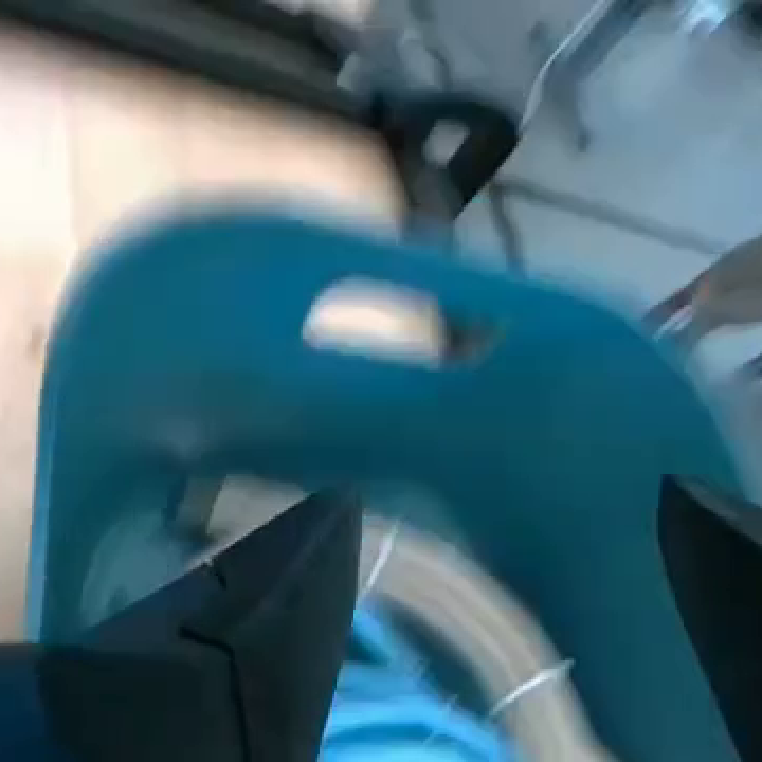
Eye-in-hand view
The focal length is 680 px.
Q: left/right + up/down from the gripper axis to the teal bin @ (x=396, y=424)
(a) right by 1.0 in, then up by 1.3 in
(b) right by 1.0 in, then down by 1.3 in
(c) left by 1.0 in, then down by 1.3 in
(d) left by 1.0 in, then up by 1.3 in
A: c
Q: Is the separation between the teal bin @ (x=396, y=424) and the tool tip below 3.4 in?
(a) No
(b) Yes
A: a
